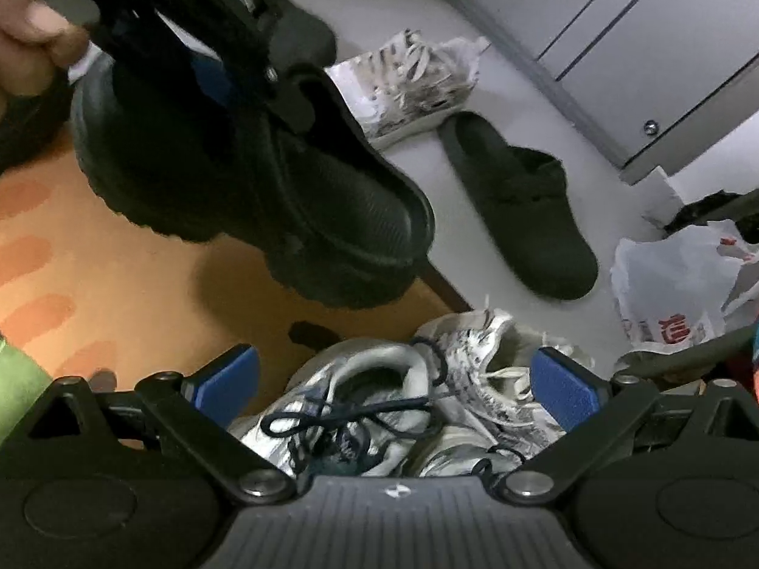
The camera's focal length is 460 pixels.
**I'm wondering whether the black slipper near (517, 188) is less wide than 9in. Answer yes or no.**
Yes

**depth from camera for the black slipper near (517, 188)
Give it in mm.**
513mm

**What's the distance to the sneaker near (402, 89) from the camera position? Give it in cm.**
49.9cm

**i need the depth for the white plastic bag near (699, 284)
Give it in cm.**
49.6cm

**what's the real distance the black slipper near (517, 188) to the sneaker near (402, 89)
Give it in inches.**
6.9in

